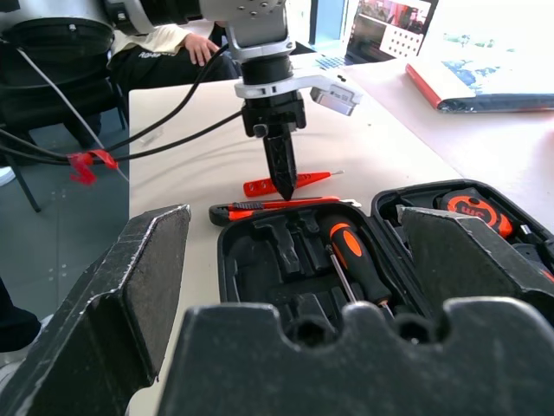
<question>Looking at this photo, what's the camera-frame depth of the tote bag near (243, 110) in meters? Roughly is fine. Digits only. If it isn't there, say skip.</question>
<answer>skip</answer>
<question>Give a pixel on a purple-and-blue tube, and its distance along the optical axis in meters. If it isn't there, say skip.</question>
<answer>skip</answer>
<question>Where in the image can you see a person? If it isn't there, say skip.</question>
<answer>(186, 39)</answer>
